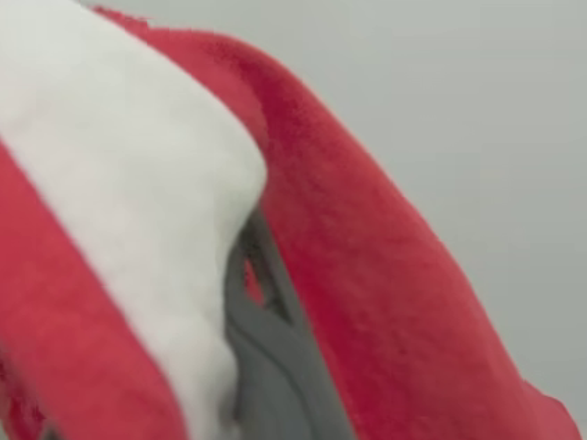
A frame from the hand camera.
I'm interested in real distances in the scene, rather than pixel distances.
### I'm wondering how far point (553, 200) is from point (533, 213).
21 millimetres.

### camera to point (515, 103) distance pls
615 millimetres.

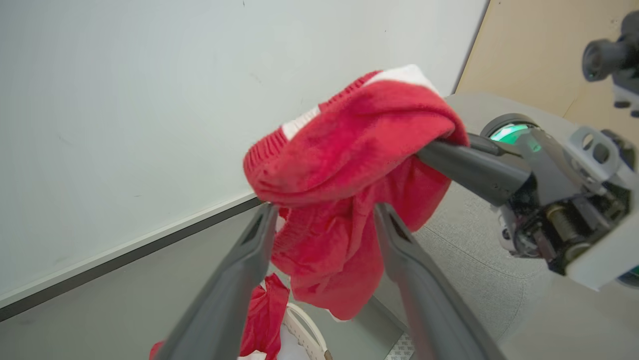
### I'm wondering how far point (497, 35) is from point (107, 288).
1870 millimetres.

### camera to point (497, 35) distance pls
1184 millimetres.

